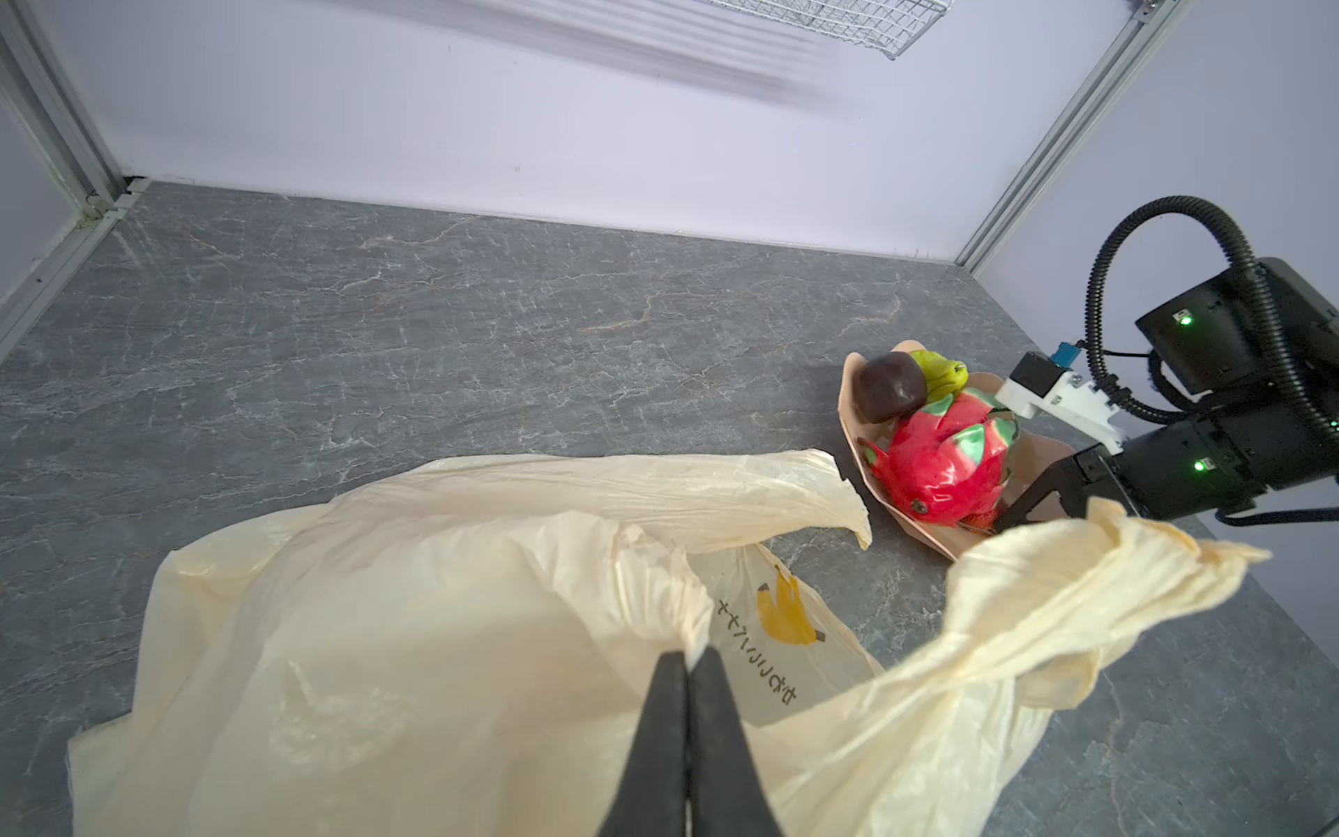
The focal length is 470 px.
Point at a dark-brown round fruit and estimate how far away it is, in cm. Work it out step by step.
Position in the image: (890, 381)
Edges: (877, 357), (900, 416)
Size in the image = √((900 - 877)² + (416 - 357)²) = 63 px
Actual size ≈ 5.5 cm
Depth = focal length × actual size / size in the image = 470 × 5.5 / 63 = 41.0 cm
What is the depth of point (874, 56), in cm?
59.3
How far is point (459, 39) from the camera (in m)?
0.48
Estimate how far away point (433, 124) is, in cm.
52.1
